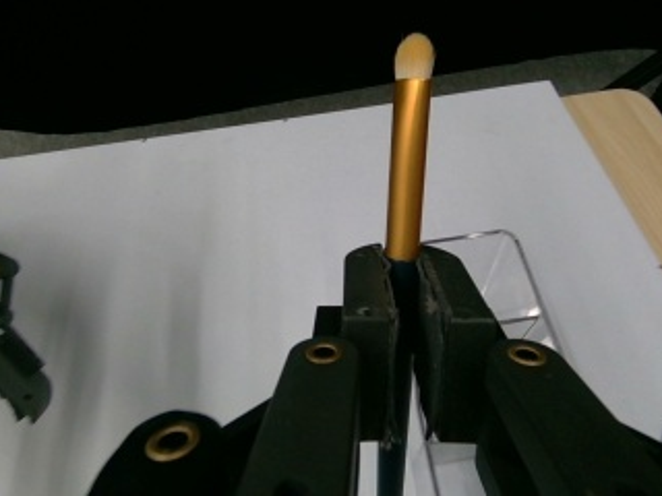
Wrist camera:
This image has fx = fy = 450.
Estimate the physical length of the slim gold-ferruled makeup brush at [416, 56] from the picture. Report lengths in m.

Approx. 0.044 m

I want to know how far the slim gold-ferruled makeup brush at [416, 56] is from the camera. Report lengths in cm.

Approx. 8.4 cm

